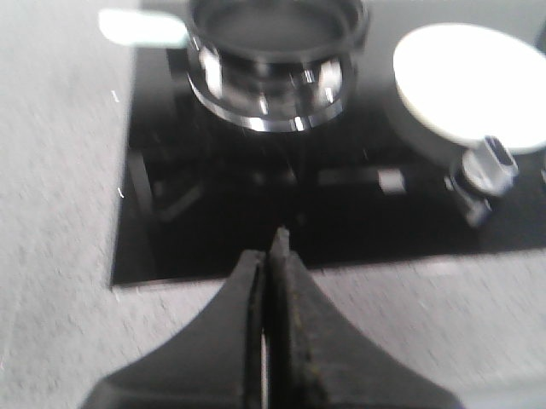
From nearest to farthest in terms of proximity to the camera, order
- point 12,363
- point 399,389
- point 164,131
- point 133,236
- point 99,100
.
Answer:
point 399,389 < point 12,363 < point 133,236 < point 164,131 < point 99,100

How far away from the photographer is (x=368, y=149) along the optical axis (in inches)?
15.68

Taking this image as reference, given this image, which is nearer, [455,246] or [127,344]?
[127,344]

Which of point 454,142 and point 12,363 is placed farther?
point 454,142

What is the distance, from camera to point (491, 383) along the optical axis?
10.71 inches

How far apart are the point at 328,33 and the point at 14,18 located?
1.286 ft

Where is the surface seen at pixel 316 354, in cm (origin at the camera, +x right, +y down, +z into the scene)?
(0.7, 2.8, 6.9)

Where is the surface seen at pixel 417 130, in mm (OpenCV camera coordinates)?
(144, -55, 419)

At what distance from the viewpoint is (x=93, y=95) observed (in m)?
0.434

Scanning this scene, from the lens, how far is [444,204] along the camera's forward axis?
36.1 centimetres

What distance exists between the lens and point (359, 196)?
361 millimetres

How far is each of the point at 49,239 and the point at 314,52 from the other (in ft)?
0.835

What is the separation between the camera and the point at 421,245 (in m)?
0.333

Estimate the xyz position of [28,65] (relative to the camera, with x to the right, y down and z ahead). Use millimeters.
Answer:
(-267, -131, 459)

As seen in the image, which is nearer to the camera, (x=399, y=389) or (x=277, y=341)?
(x=399, y=389)

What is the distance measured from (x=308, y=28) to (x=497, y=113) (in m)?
0.214

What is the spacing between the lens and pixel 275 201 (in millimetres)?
353

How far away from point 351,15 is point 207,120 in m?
0.171

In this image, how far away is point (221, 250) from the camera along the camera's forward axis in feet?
1.051

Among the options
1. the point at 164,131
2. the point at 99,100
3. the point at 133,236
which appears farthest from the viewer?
the point at 99,100

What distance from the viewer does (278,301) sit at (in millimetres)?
104

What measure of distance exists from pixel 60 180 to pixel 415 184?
1.013ft

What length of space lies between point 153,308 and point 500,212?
0.291m
